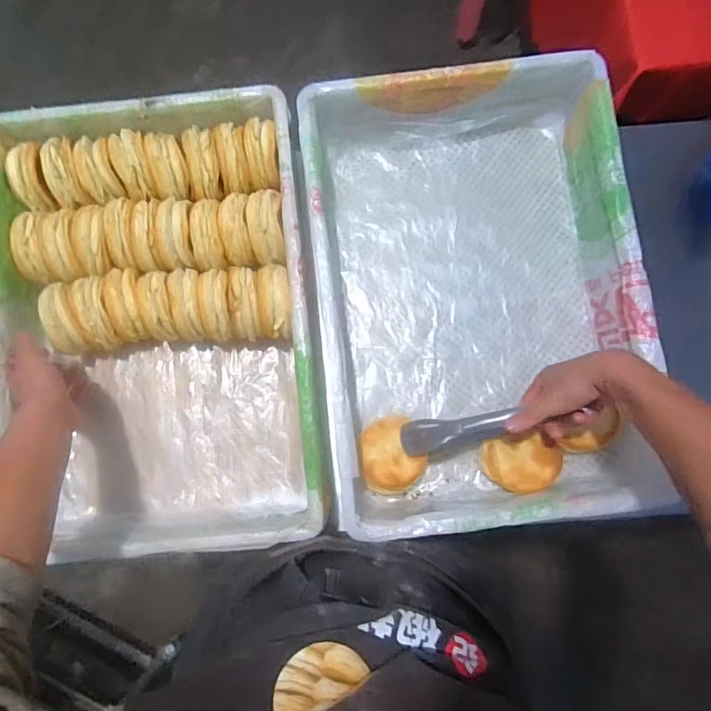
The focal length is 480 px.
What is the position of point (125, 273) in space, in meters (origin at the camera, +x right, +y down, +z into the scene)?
(-0.315, -0.112, 0.656)

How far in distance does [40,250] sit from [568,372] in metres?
0.71

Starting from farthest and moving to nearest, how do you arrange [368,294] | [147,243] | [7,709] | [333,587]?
[368,294] > [147,243] > [333,587] > [7,709]

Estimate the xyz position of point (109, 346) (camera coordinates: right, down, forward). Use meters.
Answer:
(-0.345, -0.013, 0.671)

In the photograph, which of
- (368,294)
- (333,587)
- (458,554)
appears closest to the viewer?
(333,587)

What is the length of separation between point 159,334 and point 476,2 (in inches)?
60.54

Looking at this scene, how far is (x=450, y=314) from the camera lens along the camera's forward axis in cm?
73.9

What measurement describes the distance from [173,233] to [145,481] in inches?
14.14

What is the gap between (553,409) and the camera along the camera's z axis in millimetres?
564

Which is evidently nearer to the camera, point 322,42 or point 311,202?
point 311,202

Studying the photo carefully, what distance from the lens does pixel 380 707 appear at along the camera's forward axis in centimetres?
26.9

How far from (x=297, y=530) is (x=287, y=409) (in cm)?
18.6

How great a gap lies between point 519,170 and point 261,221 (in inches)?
16.46

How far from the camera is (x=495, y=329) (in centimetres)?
74.1

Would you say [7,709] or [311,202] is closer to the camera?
[7,709]

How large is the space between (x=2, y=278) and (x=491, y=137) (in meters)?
0.74

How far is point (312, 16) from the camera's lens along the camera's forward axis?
1872 millimetres

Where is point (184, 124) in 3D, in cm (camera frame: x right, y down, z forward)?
(-23.7, -32.0, 67.1)

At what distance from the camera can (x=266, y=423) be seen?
28.02 inches

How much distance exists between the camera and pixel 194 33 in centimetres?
184.8

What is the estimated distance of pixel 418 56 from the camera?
1982mm

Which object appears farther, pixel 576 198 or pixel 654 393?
pixel 576 198

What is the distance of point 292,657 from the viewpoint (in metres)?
0.33
